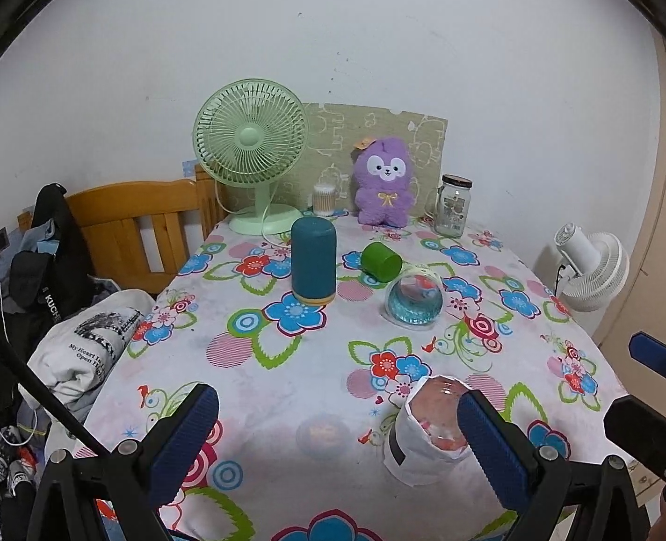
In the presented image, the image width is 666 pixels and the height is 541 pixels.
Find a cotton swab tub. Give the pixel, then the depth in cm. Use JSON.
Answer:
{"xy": [325, 199], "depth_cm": 68.5}

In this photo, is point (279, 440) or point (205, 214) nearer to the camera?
point (279, 440)

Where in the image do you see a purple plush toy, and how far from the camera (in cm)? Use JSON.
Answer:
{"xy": [383, 181], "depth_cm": 61.8}

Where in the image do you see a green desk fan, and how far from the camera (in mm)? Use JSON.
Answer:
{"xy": [251, 153], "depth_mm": 472}

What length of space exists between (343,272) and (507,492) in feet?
1.366

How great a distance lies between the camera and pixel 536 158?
65.6 centimetres

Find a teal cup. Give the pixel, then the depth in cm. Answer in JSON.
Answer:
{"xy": [313, 265], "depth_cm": 35.6}

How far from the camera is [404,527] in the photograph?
142 millimetres

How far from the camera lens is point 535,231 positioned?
768 millimetres

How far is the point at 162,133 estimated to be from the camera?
0.605 m

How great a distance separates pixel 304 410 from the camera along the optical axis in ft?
0.788

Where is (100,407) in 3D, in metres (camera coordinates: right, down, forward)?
(-0.251, 0.136, 0.205)

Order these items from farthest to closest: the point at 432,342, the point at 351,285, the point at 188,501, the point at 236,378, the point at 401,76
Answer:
the point at 401,76 > the point at 351,285 > the point at 432,342 > the point at 236,378 > the point at 188,501

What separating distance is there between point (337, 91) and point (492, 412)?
0.710 metres

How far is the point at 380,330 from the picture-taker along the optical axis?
343 mm

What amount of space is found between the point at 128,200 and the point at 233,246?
0.441m

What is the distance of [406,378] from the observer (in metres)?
0.277

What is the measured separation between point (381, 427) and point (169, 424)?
0.203 m

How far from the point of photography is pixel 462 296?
0.418m

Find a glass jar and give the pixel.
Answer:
[453, 205]

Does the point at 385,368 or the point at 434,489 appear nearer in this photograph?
the point at 434,489

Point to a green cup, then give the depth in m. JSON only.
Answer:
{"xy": [381, 261], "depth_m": 0.422}

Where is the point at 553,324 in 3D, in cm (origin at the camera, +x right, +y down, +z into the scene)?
(36.0, 7.6, 36.1)
